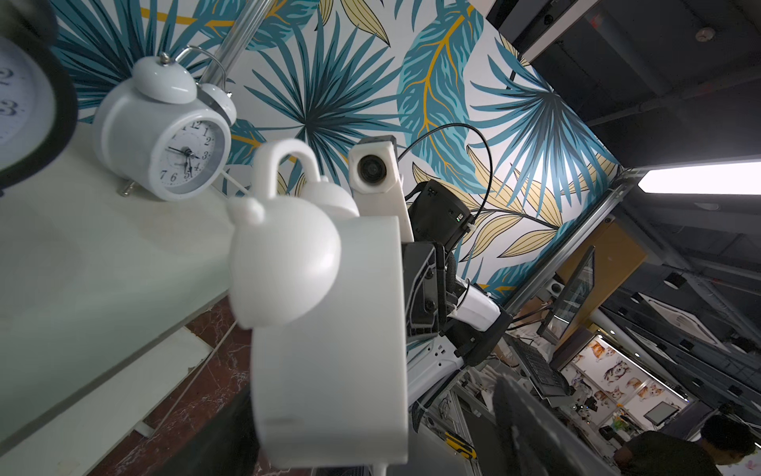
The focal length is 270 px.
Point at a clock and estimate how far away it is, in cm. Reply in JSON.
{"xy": [162, 121], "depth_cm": 18.8}
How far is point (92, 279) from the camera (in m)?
0.144
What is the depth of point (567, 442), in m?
0.064
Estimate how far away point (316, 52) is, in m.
0.700
